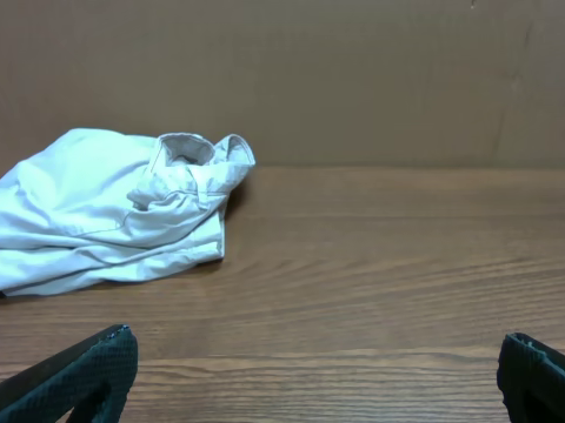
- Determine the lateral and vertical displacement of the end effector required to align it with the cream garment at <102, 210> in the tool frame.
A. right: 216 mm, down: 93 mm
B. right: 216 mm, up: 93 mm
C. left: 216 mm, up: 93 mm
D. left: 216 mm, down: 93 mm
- D. left: 216 mm, down: 93 mm
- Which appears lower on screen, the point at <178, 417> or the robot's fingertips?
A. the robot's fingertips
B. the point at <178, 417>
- B. the point at <178, 417>
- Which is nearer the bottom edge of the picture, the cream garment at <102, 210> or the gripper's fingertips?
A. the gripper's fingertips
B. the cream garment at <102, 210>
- A. the gripper's fingertips
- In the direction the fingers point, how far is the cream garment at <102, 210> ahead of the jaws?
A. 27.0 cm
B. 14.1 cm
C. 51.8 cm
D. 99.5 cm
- A. 27.0 cm
